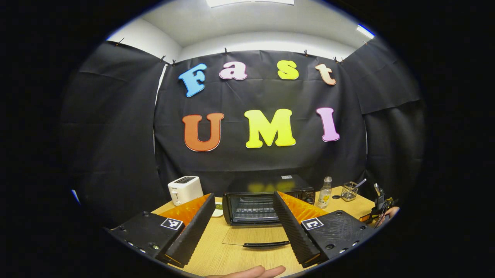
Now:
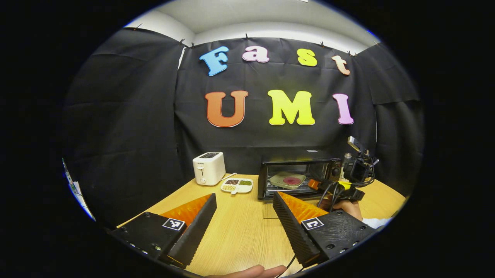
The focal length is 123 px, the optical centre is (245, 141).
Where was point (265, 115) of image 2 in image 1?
[241, 138]
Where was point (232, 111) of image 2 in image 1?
[208, 135]
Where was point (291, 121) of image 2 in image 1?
[269, 143]
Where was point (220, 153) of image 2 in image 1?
[196, 178]
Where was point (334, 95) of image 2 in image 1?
[317, 110]
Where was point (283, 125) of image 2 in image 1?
[261, 148]
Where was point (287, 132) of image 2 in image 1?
[265, 154]
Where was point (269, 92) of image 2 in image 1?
[246, 113]
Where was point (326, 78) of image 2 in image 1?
[308, 91]
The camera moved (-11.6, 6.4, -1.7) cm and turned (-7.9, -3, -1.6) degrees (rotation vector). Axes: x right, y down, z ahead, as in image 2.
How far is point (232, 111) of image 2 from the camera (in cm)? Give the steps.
Match in image 1: (208, 135)
Lens distortion: too large to triangulate
Depth by eye ≈ 83.0 cm
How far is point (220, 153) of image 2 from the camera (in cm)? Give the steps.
Match in image 1: (196, 178)
Lens distortion: too large to triangulate
Depth by eye ≈ 69.8 cm
